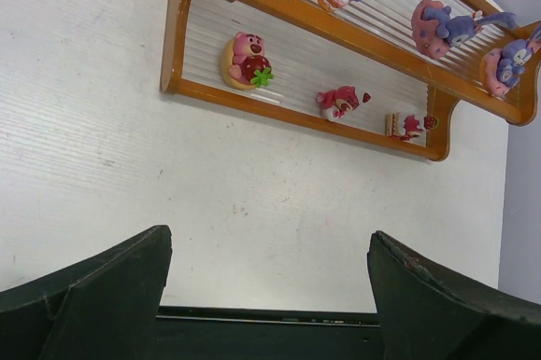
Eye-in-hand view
[request] Distance of the pink toy near (434, 47) from the lens?
[reply] Approximately 37.7 cm.
[request] hand lined up w/ the pink bear near (248, 44) to within 5 cm? Return a boolean.
[reply] False
[request] Compared with the jaws, is the pink toy near (434, 47) on the left or the right?
[reply] Right.
[request] I need the approach-axis distance from the fingertips to the pink bear near (248, 44).
[reply] Approximately 29.8 cm.
